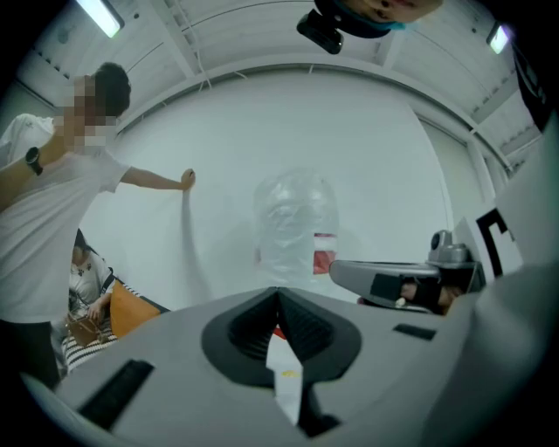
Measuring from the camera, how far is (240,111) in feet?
2.623

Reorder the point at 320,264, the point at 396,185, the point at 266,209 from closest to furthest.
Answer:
the point at 320,264 → the point at 266,209 → the point at 396,185

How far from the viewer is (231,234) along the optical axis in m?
0.634

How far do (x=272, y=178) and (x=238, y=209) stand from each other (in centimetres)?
36.1

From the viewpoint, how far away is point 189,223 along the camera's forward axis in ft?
2.211

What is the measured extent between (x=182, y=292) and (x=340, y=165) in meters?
1.133

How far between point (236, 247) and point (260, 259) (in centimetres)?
32.4

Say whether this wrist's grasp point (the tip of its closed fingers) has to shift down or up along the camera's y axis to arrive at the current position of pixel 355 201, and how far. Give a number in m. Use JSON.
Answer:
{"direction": "up", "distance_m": 0.164}

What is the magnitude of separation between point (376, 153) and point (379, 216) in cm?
40.2

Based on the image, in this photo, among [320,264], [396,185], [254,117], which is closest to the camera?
[320,264]

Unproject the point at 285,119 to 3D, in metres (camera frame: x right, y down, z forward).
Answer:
(0.042, -0.690, 0.734)

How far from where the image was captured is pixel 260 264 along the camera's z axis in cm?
33.6

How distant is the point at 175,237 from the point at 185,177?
1.236 ft

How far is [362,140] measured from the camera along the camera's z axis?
651mm

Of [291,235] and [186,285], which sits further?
[186,285]

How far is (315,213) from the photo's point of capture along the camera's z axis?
0.317m

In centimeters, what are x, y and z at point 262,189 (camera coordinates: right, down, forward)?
(-4.5, -9.3, 35.5)

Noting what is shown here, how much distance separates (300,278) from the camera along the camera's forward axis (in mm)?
292

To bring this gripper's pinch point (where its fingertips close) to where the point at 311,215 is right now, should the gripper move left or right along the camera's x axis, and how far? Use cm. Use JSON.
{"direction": "right", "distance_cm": 7.1}

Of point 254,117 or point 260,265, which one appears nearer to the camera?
point 260,265

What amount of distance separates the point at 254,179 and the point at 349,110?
2.841 feet

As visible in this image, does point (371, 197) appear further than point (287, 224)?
Yes

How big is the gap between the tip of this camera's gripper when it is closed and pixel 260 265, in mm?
240

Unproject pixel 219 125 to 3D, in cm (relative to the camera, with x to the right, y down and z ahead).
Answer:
(-43.9, -73.1, 79.5)

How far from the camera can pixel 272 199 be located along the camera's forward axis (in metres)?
0.336

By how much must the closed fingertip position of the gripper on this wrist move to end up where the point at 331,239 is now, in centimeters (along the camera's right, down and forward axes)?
(12.8, -1.1, 21.6)

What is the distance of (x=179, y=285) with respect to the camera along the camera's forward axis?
2.017 feet
